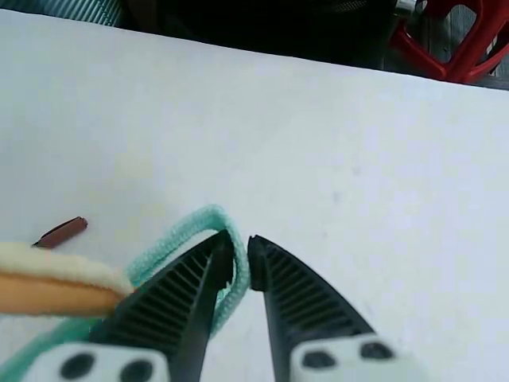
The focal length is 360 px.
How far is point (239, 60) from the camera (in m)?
0.352
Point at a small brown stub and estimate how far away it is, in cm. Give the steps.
Pixel: (60, 232)
Opposite edges: (38, 247), (85, 219)
Apparent span = √((85 - 38)² + (247 - 219)²) = 55 px
Actual span ≈ 4.5 cm
Depth = focal length × actual span / apparent span = 360 × 4.5 / 55 = 29.5 cm
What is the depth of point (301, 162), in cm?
32.6
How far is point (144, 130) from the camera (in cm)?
34.2
